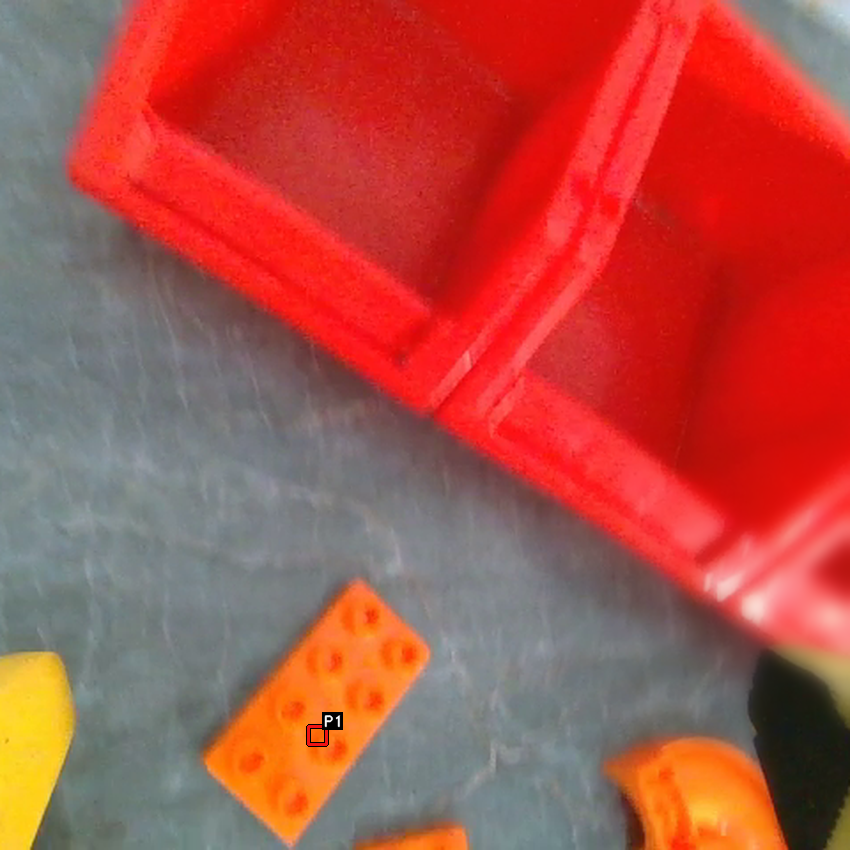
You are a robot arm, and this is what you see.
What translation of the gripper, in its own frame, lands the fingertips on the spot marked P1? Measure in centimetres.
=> 2.4 centimeters to the left, 8.5 centimeters down and 6.3 centimeters forward in the gripper frame.
